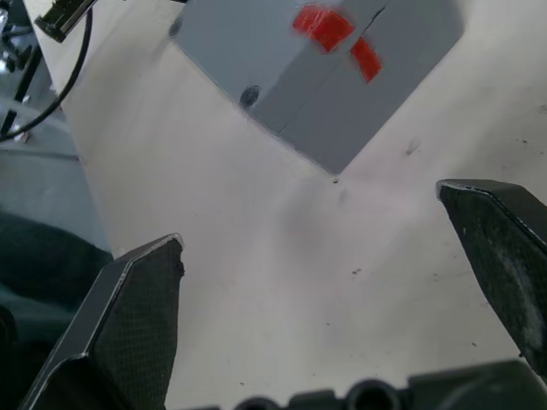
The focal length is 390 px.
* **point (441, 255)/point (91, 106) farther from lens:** Point (91, 106).
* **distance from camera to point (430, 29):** 12.2 centimetres.
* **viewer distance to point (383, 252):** 12.6 centimetres.
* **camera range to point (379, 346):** 11.6 centimetres.
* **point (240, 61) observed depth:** 11.7 centimetres.
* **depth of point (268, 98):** 10.8 centimetres.
